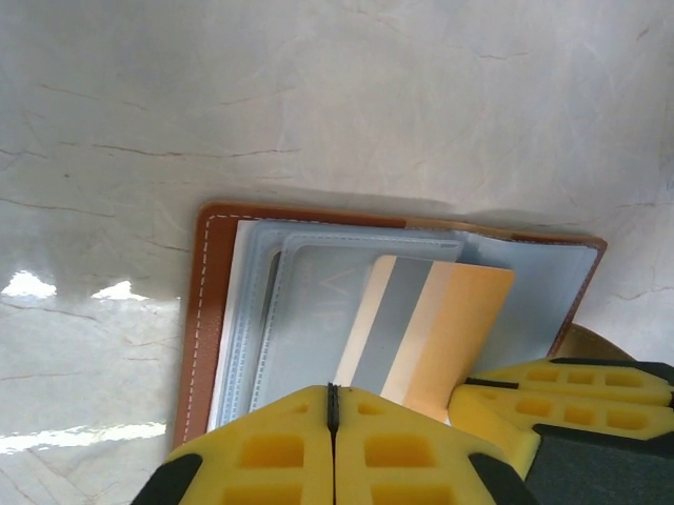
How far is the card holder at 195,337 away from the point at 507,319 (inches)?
4.4

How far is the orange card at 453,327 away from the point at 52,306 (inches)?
4.5

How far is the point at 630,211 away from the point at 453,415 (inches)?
4.4

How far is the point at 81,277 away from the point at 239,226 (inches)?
1.5

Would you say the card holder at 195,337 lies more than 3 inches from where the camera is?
Yes.

